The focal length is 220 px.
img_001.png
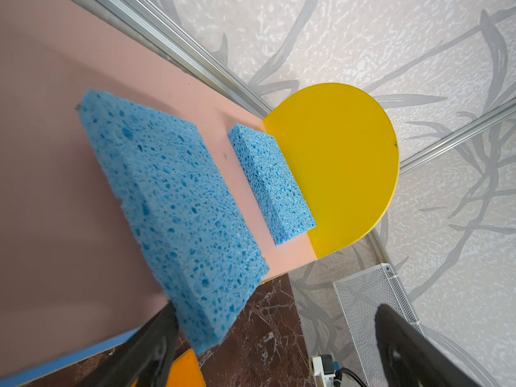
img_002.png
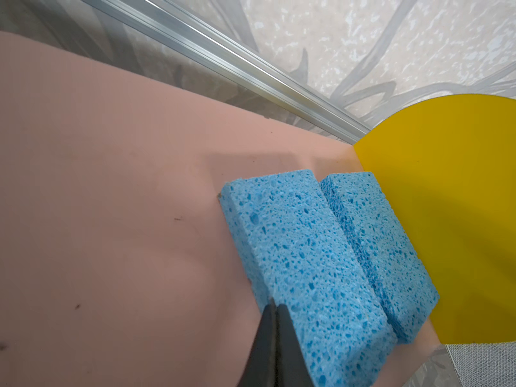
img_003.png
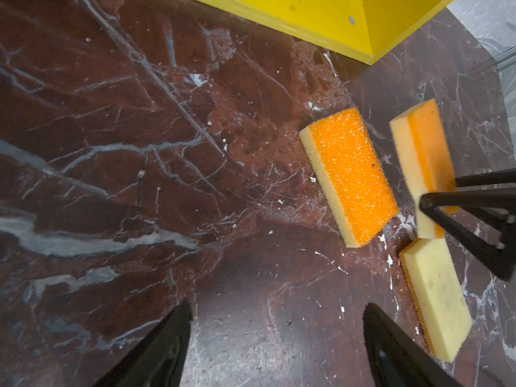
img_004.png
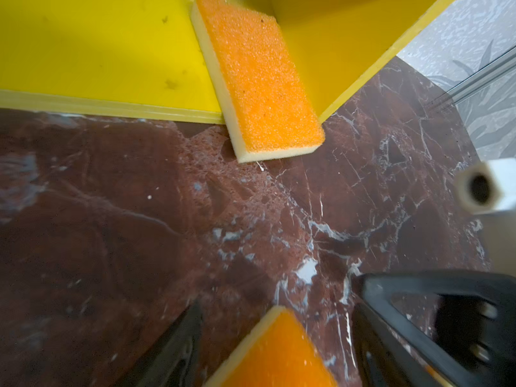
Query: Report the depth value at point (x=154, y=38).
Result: About 14.9 cm
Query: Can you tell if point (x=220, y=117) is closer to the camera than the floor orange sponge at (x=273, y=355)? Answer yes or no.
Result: No
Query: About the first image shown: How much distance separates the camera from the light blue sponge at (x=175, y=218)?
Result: About 10.0 cm
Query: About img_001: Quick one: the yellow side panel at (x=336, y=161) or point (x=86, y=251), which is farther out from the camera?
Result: The yellow side panel at (x=336, y=161)
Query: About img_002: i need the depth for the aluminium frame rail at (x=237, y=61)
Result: About 25.1 cm
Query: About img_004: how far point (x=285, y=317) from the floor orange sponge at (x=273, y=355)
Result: About 1.8 cm
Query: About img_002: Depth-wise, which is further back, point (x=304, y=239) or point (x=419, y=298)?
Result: Point (x=419, y=298)
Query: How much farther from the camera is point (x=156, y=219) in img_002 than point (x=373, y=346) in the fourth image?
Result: 3.5 cm
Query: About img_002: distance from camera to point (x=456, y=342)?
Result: About 16.6 cm
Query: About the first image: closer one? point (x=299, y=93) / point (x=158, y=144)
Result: Point (x=158, y=144)
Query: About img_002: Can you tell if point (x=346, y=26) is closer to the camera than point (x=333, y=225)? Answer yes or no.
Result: No
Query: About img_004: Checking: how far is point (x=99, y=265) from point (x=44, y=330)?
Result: About 2.6 cm
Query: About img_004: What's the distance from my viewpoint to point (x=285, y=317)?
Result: About 12.0 cm
